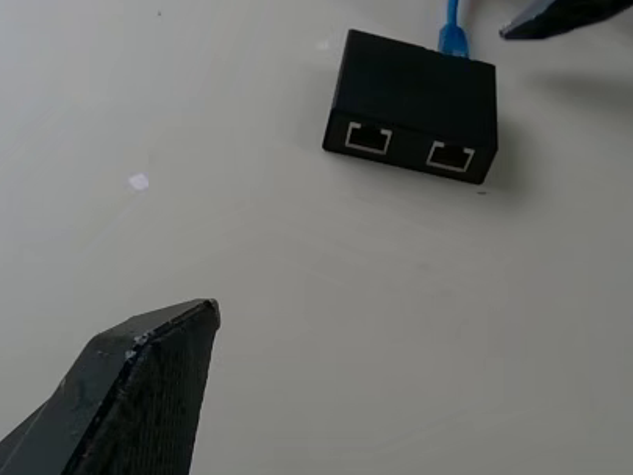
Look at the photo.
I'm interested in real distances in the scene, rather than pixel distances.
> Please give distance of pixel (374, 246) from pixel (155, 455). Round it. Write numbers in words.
five inches
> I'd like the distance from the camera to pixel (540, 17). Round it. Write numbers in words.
ten inches
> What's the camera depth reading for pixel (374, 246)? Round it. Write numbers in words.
eight inches
